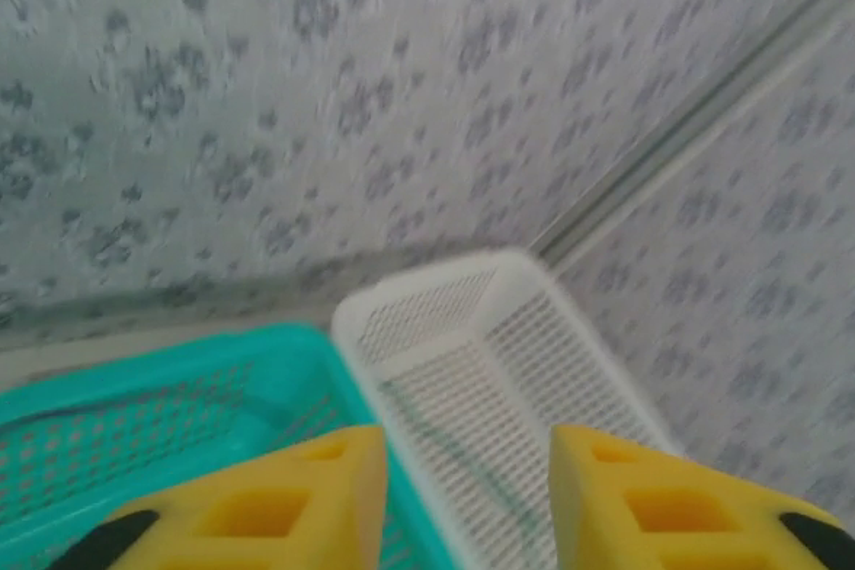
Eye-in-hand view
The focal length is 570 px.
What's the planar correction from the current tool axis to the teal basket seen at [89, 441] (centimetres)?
The alignment correction needed for the teal basket seen at [89, 441] in gripper coordinates is 20.3 cm left and 15.7 cm down.
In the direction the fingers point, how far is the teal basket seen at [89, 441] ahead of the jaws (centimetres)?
Approximately 15.8 cm.
